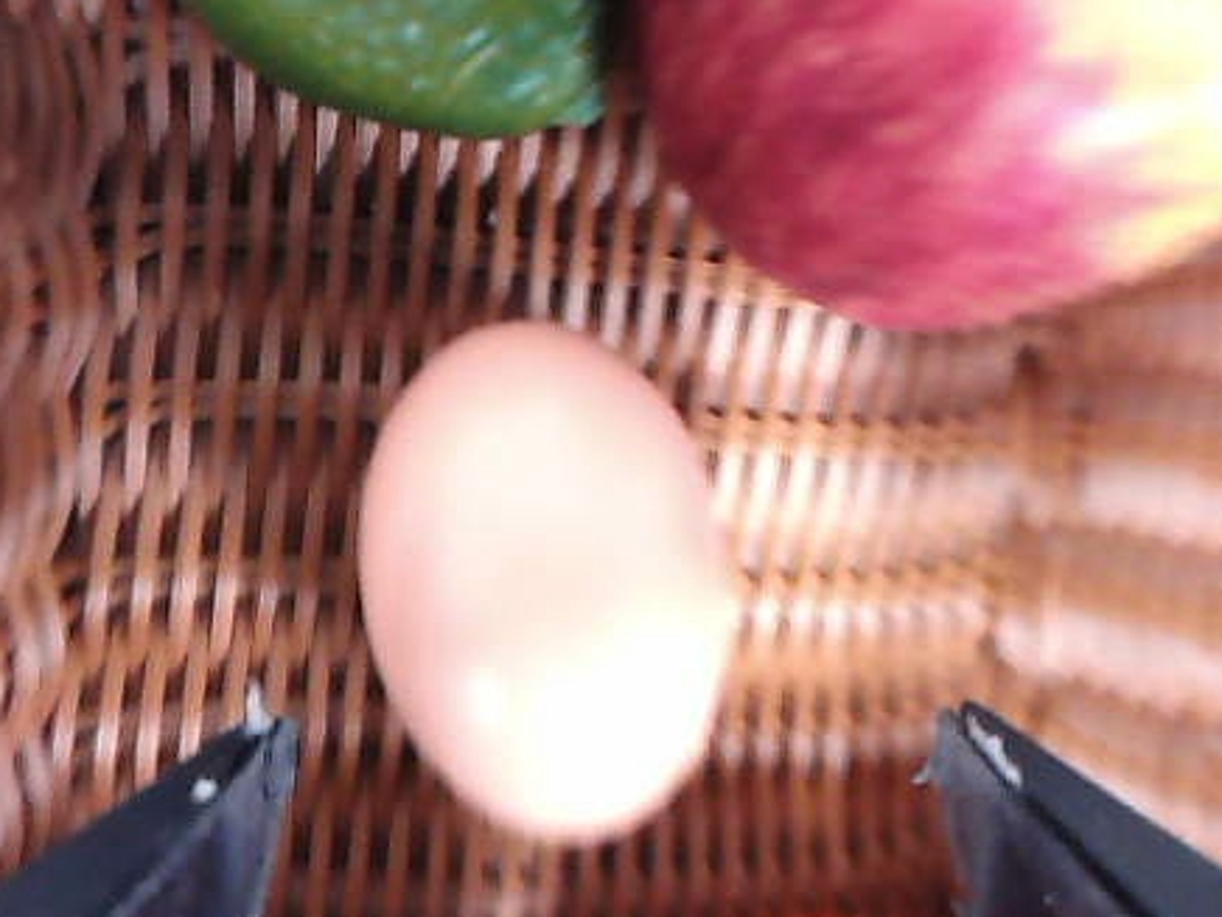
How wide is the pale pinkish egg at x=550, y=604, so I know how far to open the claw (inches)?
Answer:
approx. 1.6 in
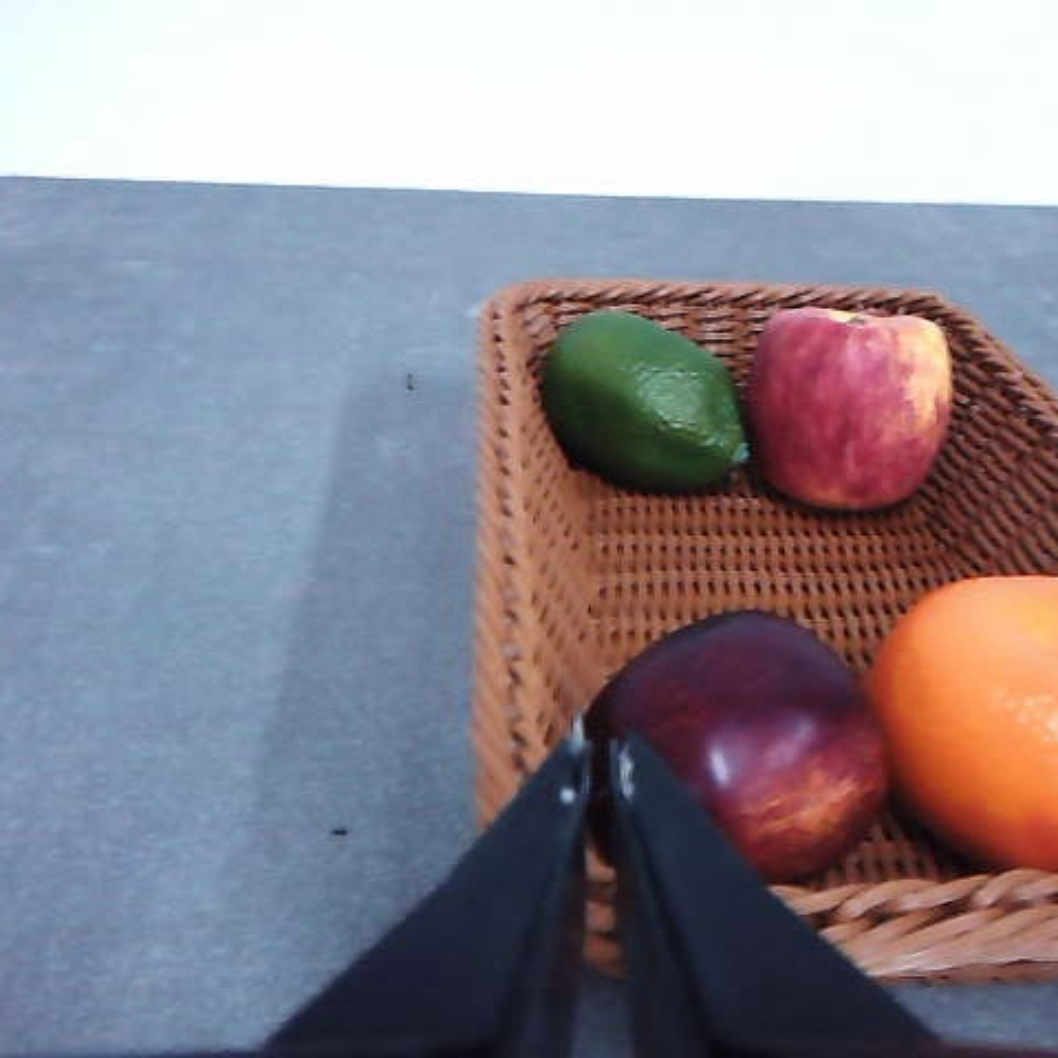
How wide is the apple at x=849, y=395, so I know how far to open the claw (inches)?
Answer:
approx. 2.7 in
